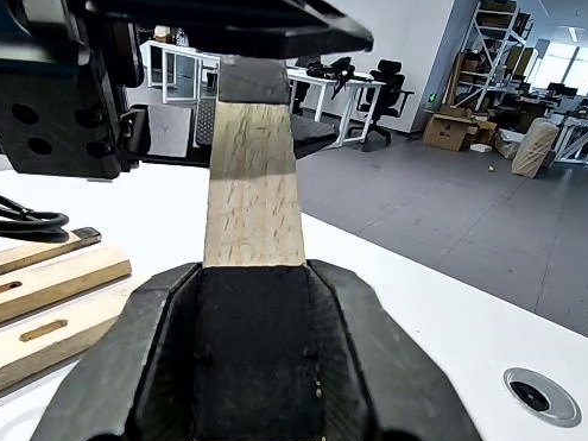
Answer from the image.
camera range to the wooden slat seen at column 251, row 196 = 11.1 centimeters
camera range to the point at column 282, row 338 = 8.4 centimeters
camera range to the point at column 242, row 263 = 9.5 centimeters
